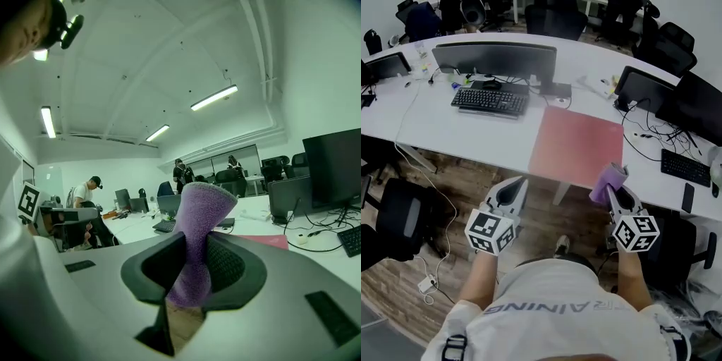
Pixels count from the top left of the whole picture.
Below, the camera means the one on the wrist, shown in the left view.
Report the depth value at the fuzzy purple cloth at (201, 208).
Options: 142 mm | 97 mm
97 mm
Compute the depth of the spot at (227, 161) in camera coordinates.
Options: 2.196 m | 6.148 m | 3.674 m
3.674 m
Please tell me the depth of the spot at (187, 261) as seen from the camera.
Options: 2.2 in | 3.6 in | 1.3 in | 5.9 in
3.6 in
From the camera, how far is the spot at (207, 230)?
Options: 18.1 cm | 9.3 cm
9.3 cm
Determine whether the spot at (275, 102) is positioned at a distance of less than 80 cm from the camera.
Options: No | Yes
No
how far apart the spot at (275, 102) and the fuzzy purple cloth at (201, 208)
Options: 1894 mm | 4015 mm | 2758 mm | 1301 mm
4015 mm
